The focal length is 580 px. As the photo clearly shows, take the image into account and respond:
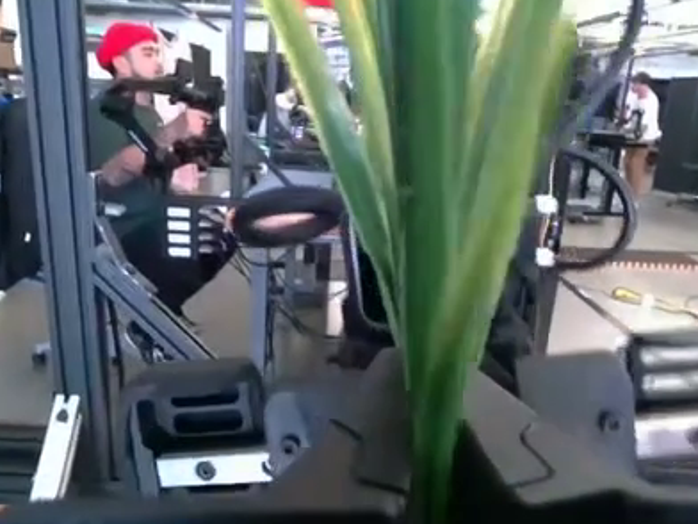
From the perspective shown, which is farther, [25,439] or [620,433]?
[25,439]

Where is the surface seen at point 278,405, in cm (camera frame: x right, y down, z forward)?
(-1.9, 3.9, 15.7)

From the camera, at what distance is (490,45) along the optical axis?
75mm

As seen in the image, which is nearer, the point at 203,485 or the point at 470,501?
the point at 470,501

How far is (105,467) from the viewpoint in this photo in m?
0.51

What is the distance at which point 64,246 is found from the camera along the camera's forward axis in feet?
1.48

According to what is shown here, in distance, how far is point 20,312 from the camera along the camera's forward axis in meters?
3.09

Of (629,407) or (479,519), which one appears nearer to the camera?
(479,519)

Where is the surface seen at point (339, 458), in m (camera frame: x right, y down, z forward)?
(-0.001, 0.022, 0.065)

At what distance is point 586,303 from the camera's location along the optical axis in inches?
137.03

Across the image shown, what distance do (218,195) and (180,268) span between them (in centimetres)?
27.2

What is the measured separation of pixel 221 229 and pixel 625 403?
1.78 metres

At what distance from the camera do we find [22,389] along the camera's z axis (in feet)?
7.57

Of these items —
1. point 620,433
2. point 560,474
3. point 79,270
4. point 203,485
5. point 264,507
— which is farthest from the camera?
point 79,270

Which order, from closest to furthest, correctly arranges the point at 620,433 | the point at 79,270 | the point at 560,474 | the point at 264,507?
the point at 264,507, the point at 560,474, the point at 620,433, the point at 79,270

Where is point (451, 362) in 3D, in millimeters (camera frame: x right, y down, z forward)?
(14, 14, 79)

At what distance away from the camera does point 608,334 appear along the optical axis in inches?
121.05

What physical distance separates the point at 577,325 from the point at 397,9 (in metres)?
3.36

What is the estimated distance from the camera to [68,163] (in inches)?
17.28

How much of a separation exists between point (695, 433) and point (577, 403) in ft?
0.15

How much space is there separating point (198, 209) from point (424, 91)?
1841 millimetres

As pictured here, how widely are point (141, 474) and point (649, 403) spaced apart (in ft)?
0.48

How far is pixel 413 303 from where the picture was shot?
79mm
